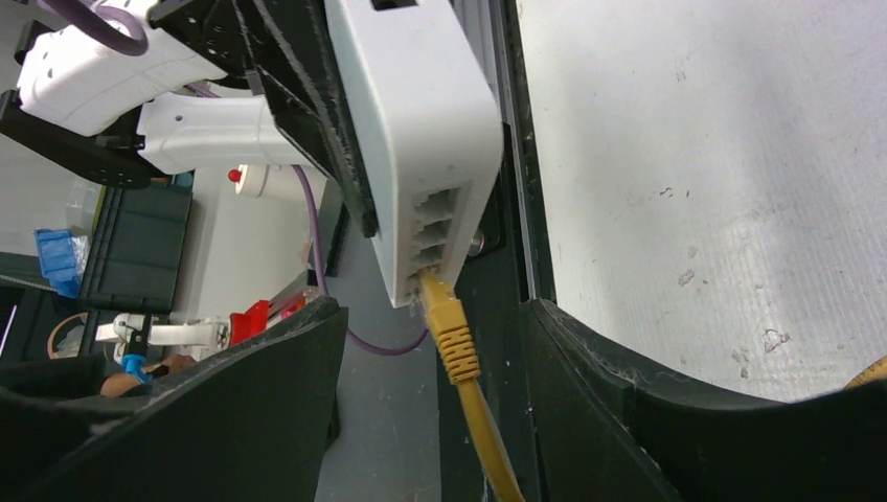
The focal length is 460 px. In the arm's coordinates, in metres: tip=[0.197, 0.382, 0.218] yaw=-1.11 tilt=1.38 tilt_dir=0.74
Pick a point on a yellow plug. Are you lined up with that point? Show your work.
Yellow plug: pixel (445, 314)
Where the gripper would land, going straight down: (727, 353)
Error right in the image ≈ 0.018 m, after correcting for the viewing angle (in raw pixels, the point is left of the landing spot)
Error up in the image ≈ -0.007 m, after correcting for the viewing angle (in raw pixels, the point is above the landing spot)
Image right, in the arm's axes = (cos(yaw), sin(yaw)) = (cos(-1.11), sin(-1.11)) = (0.445, -0.896)
Image up, in the arm's axes = (-sin(yaw), cos(yaw)) = (0.896, 0.445)
Move = error right × image right + error up × image up = 0.018 × (0.445, -0.896) + (-0.007) × (0.896, 0.445) = (0.002, -0.019) m
Goal = tip + move = (0.197, 0.382) + (0.002, -0.019) = (0.199, 0.363) m
Length of the move = √(0.002² + (-0.019)²) = 0.019 m
Lined up (within 0.02 m)? 0.019 < 0.02, so yes
